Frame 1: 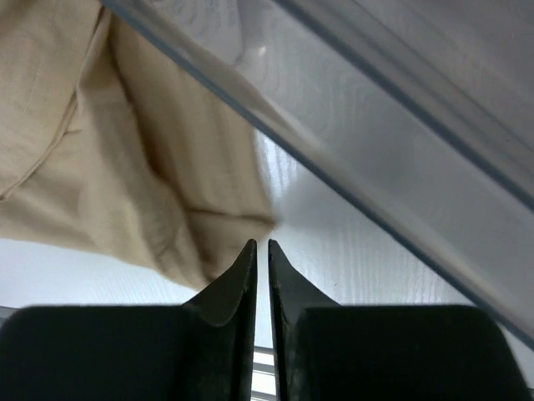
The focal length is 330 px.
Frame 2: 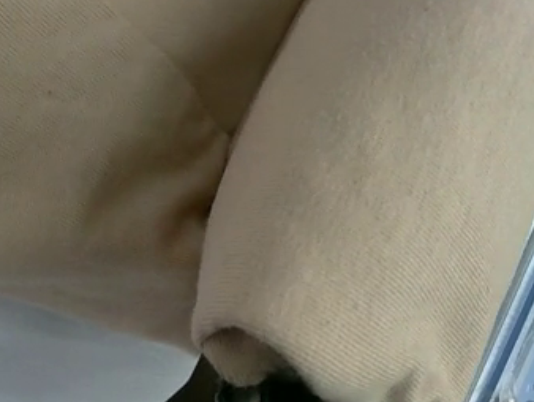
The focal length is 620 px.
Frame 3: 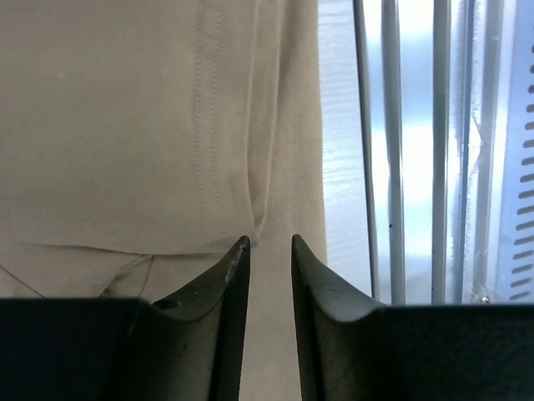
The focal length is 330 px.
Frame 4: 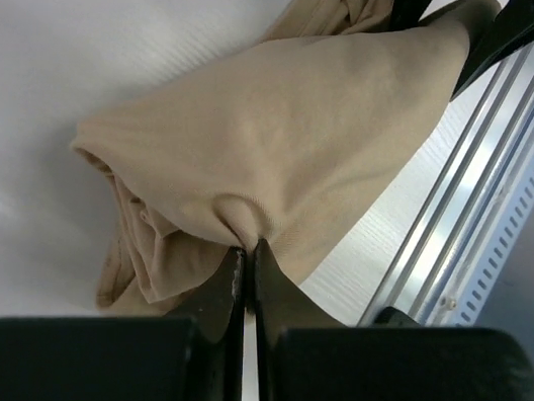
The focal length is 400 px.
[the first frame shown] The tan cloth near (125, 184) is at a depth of 157 millimeters.
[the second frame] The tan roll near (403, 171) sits 120 millimeters from the camera.
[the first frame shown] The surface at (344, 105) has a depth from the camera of 127 millimeters.
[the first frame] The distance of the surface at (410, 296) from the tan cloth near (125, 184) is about 149 millimeters.
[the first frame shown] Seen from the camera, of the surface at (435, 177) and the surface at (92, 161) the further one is the surface at (92, 161).
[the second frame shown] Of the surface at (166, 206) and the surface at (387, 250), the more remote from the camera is the surface at (166, 206).
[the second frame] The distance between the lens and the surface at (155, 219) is 157 millimeters.
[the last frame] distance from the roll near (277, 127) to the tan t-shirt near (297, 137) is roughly 9 millimeters
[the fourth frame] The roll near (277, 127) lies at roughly 159 millimeters from the camera.
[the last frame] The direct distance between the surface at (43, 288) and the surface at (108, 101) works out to 93 millimeters.
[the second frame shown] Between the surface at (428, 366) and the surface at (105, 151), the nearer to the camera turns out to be the surface at (428, 366).
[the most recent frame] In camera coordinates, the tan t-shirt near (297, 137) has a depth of 160 millimeters.
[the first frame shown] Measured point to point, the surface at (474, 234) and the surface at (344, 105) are 76 millimeters apart.
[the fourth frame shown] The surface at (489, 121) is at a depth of 335 millimeters.
